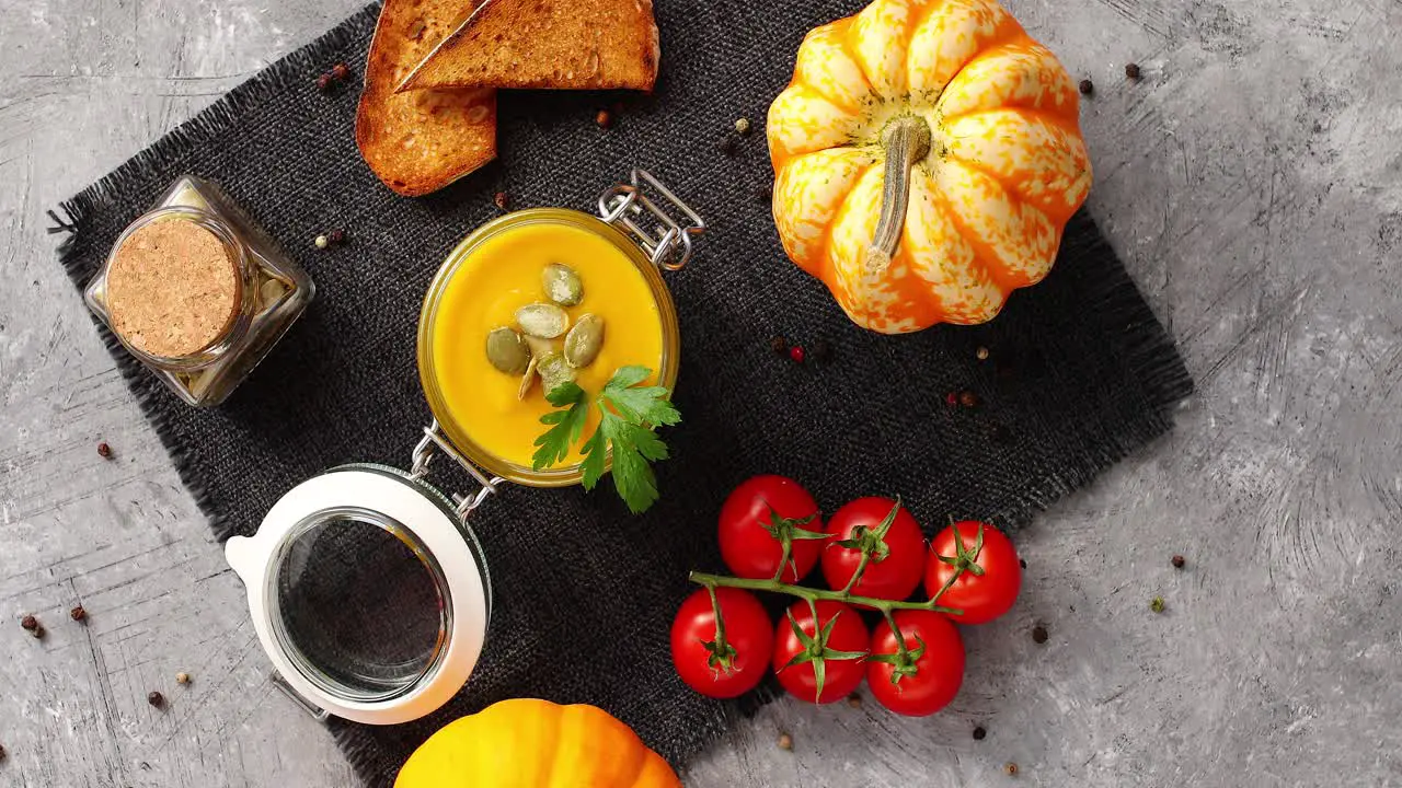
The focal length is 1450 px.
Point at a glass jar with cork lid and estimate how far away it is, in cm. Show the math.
Pixel: (198, 292)
Opposite edges: (150, 210), (245, 375)
Span in the image = √((245 - 150)² + (375 - 210)²) = 190 px
True span ≈ 7.0 cm
Depth = focal length · true span / span in the image = 1450 · 7.0 / 190 = 53.4 cm
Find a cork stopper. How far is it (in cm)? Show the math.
Pixel: (173, 288)
Opposite edges: (160, 357), (186, 219)
Span in the image = √((186 - 160)² + (357 - 219)²) = 140 px
True span ≈ 5.1 cm
Depth = focal length · true span / span in the image = 1450 · 5.1 / 140 = 52.8 cm
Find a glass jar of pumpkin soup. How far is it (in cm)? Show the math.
Pixel: (541, 328)
Opposite edges: (446, 435), (659, 185)
Span in the image = √((659 - 446)² + (435 - 185)²) = 328 px
True span ≈ 11.4 cm
Depth = focal length · true span / span in the image = 1450 · 11.4 / 328 = 50.4 cm
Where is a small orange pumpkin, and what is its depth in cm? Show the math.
Pixel: (535, 752)
Opposite edges: (414, 752), (669, 766)
Span in the image = √((669 - 414)² + (766 - 752)²) = 255 px
True span ≈ 9.1 cm
Depth = focal length · true span / span in the image = 1450 · 9.1 / 255 = 51.7 cm
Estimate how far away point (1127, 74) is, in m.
0.565
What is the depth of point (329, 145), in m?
0.572
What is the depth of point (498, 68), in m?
0.554
